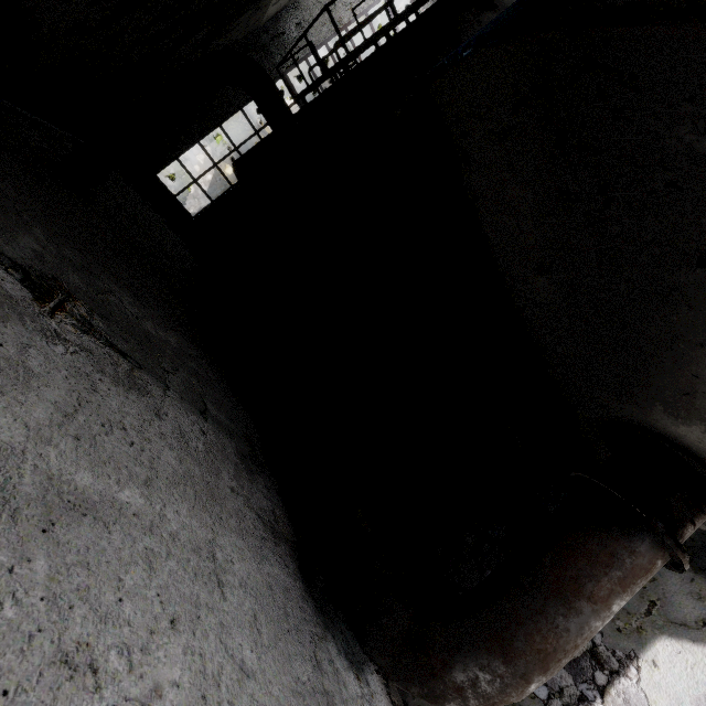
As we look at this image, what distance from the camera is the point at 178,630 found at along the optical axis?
1777 mm

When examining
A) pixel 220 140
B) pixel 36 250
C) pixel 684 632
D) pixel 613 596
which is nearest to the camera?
pixel 613 596

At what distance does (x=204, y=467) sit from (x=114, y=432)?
0.91m

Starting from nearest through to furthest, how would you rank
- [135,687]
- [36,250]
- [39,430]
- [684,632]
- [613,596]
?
[135,687], [39,430], [613,596], [684,632], [36,250]

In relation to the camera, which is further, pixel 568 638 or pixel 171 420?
pixel 171 420

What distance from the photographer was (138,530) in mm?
2027

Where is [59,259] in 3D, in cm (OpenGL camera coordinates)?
(-314, 100, -378)

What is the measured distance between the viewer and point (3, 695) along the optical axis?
43.6 inches

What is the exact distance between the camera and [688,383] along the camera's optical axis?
5.75ft

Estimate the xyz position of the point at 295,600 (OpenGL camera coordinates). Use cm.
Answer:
(-47, -200, -284)

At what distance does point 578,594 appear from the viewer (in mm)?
2088

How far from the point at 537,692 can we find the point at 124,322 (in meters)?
5.16

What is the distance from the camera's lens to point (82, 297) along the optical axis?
3.59m

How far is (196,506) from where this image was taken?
265 cm

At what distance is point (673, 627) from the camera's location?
2588 mm

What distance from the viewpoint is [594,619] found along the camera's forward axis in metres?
2.07

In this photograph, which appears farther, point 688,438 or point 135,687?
point 688,438

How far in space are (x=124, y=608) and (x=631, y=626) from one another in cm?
348

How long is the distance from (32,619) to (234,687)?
1.06m

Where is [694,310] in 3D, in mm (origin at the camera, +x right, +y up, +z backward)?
(1415, 176, -1463)

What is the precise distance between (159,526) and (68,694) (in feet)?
3.19

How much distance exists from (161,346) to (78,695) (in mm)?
3733

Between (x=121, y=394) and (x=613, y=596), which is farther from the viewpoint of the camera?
(x=121, y=394)
